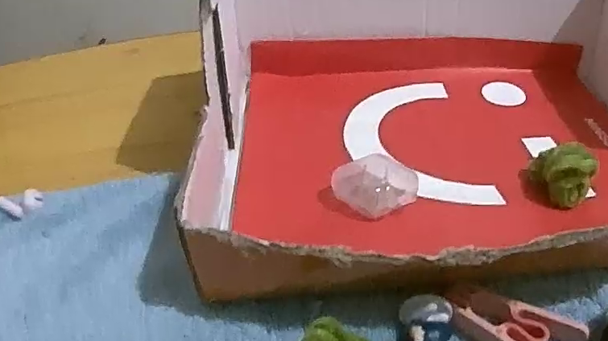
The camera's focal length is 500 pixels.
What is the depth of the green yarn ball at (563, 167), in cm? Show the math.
Real size ≈ 3.1 cm
Edge pixels: (547, 149), (586, 195)
Size in pixels = √((586 - 547)² + (195 - 149)²) = 60 px
Depth = focal length · real size / size in pixels = 500 · 3.1 / 60 = 25.8 cm
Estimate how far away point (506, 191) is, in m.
0.257
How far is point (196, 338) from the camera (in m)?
0.185
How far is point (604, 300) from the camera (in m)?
0.208
